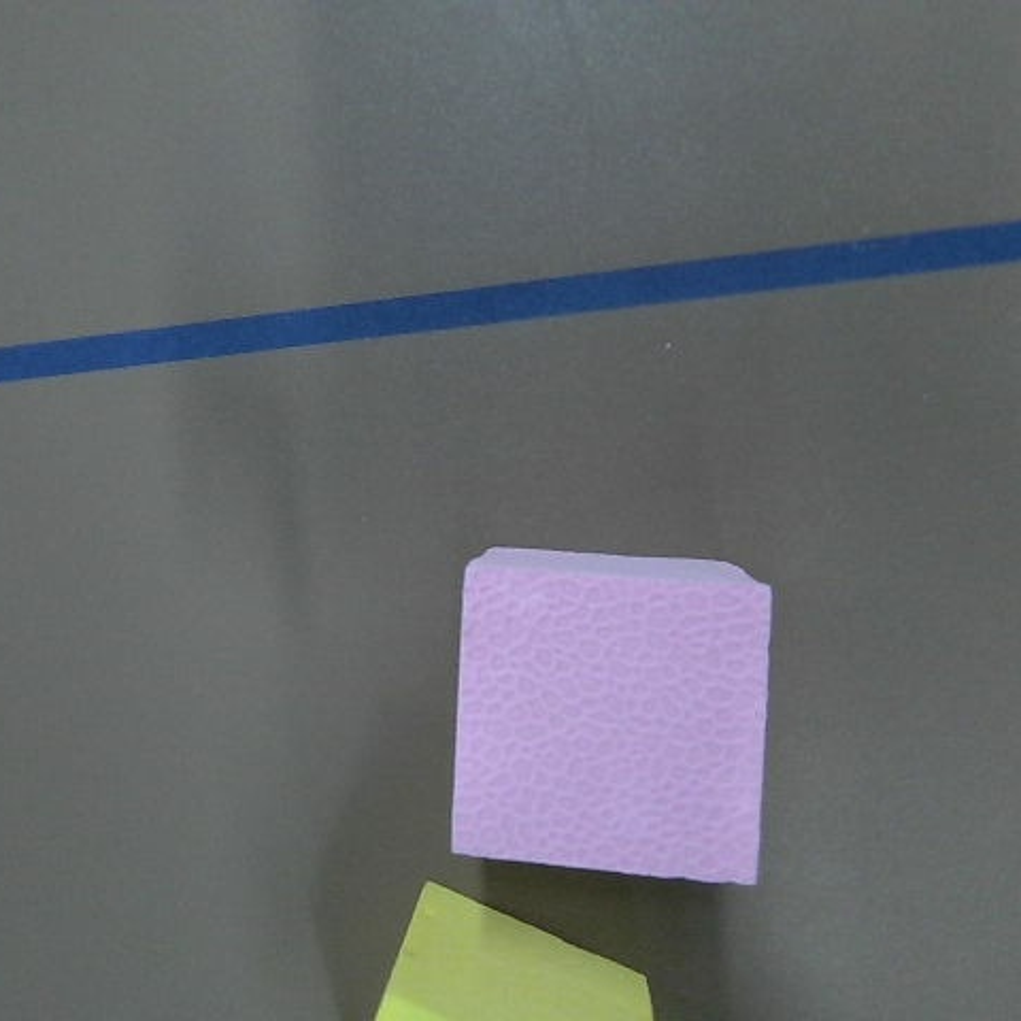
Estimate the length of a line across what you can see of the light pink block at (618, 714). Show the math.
Physical size ≈ 6.1 cm
Endpoints: (459, 706), (765, 723)
Apparent size = √((765 − 459)² + (723 − 706)²) = 306 px
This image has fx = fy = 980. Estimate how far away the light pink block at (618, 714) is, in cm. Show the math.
Depth = focal length × physical size / apparent size = 980 × 6.1 / 306 = 19.5 cm
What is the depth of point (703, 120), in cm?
25.2
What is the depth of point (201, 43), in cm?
27.3
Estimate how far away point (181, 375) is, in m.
0.277
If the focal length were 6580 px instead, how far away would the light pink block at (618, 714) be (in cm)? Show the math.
Depth = focal length × physical size / apparent size = 6580 × 6.1 / 306 = 131.2 cm
